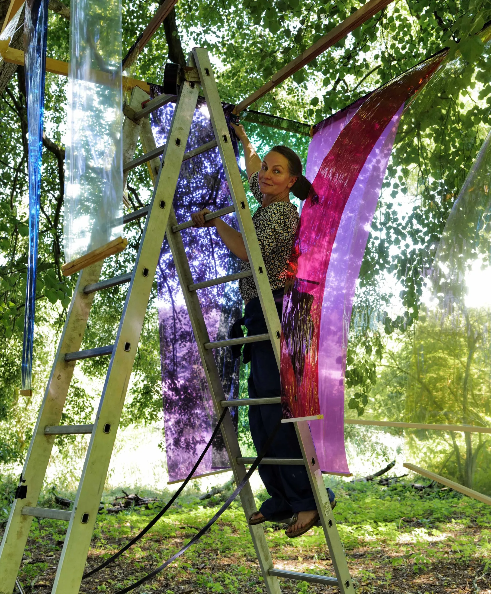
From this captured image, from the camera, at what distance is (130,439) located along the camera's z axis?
30.5 feet

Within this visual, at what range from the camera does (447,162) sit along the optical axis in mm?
2064

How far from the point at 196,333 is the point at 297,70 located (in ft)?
3.78

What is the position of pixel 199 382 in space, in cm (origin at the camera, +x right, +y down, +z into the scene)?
(-21, 40, 262)

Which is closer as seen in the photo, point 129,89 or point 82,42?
point 82,42

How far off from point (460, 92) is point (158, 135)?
1.37 metres

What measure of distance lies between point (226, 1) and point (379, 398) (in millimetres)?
4644

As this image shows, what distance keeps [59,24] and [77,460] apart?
577 centimetres

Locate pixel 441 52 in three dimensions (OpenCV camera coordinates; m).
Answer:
(0.71, -0.89, 2.03)

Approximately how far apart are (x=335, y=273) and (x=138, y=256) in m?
0.72

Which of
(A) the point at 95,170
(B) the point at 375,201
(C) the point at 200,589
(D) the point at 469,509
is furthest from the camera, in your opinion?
(D) the point at 469,509

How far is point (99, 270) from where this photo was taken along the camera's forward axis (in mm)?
2010

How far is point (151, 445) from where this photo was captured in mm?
9234

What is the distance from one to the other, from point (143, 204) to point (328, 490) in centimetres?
439

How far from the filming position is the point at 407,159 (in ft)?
6.75

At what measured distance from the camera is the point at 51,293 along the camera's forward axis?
2973mm

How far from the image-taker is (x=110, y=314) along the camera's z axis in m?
7.15

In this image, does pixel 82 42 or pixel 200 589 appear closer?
pixel 82 42

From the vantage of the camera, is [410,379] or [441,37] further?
[441,37]

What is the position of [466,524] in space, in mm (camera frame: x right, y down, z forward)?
(2035, 2094, 5145)

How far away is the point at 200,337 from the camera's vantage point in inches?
91.1

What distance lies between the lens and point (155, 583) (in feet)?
11.7

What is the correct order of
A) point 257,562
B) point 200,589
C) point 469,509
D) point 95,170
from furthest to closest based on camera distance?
1. point 469,509
2. point 257,562
3. point 200,589
4. point 95,170
